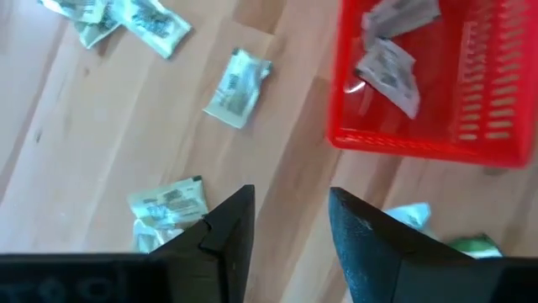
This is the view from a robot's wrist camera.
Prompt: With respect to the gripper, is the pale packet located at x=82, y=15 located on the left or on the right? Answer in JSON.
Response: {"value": "left"}

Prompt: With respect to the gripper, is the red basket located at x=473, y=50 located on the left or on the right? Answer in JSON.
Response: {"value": "right"}

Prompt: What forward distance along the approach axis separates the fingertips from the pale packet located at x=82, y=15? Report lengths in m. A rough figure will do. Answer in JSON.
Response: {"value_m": 0.17}

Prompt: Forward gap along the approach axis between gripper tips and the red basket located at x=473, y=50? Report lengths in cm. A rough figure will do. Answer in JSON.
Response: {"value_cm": 12}

